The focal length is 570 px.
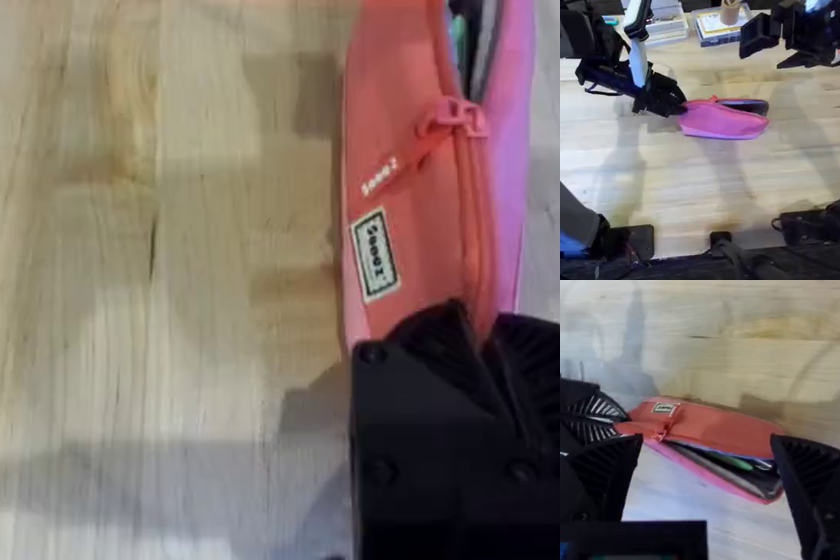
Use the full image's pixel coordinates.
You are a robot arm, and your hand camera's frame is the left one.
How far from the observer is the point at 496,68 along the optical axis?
0.202 m

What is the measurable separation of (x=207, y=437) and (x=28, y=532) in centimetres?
7.3

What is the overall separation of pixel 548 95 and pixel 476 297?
0.219 m

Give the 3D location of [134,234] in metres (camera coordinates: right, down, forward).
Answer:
(-0.068, -0.022, 0.277)

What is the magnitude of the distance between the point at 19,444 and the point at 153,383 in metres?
0.055

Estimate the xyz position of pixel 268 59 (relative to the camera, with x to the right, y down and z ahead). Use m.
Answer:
(-0.006, -0.125, 0.327)

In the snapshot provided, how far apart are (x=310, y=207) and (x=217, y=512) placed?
0.150 m

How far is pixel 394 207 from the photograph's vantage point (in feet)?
0.698

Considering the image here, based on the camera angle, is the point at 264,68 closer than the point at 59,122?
No

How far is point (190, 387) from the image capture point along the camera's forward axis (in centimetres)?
25.2

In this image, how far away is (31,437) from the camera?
0.240 metres

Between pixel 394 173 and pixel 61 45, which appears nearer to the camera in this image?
pixel 394 173

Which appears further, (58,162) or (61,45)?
(61,45)

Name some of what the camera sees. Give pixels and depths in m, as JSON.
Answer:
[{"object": "small white label", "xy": [377, 254], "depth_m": 0.216}]

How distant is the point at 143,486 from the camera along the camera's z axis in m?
0.235

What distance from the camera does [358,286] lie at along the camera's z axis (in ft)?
0.731

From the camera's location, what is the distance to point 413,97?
0.684ft

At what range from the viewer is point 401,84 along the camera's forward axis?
214mm
